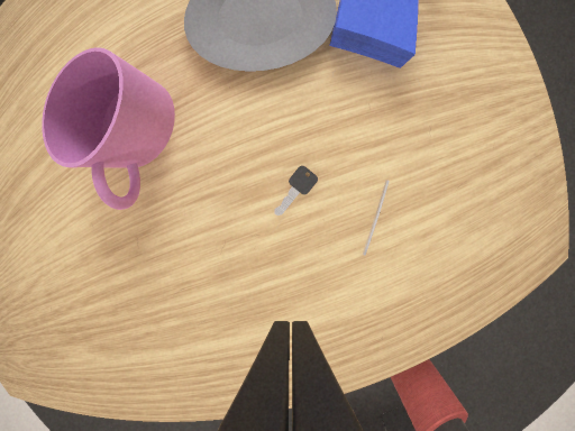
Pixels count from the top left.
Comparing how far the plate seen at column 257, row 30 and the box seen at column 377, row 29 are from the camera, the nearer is the box.
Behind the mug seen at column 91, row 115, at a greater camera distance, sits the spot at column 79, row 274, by 2.0 inches.
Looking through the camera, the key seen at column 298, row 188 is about 8.5 inches away.
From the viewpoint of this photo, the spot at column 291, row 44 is 7.4 inches away.
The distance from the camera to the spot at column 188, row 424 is 52.6 inches.
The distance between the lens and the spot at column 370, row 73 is 8.0 inches.
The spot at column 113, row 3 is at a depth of 7.2 inches.
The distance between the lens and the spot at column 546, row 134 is 8.1 inches.
